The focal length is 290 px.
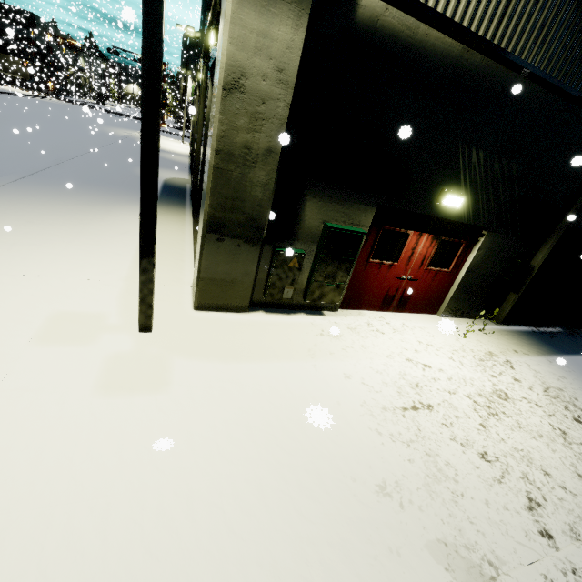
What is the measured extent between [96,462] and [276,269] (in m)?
3.51

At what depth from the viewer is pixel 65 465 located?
2.57m

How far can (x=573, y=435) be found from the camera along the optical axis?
4.64 meters

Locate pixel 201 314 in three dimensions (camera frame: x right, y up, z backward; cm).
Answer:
(-155, -40, -504)

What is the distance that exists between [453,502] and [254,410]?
2.40 m

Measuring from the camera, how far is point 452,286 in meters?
7.17

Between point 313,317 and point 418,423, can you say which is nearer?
point 418,423

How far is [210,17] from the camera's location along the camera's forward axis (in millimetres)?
6215

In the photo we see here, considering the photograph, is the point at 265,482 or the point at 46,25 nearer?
the point at 265,482

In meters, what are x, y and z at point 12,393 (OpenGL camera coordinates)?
(-2.89, -1.06, -3.02)

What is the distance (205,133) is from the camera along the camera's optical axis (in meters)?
9.73

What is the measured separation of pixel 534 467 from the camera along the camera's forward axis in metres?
3.85

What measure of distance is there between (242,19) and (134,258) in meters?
4.68

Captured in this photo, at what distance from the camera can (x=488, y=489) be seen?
3.39 m

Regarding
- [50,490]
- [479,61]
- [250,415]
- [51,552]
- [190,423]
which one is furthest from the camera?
[479,61]

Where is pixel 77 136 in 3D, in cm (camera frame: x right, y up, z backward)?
(-1485, 1073, -2027)

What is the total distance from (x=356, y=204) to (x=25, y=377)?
5.20 m

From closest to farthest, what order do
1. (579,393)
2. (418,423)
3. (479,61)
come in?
(418,423)
(479,61)
(579,393)

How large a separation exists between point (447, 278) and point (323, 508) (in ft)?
19.5

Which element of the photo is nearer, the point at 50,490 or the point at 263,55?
the point at 50,490

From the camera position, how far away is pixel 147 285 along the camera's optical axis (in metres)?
3.96

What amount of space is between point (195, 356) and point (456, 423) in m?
3.88

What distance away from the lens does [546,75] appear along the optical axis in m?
4.72
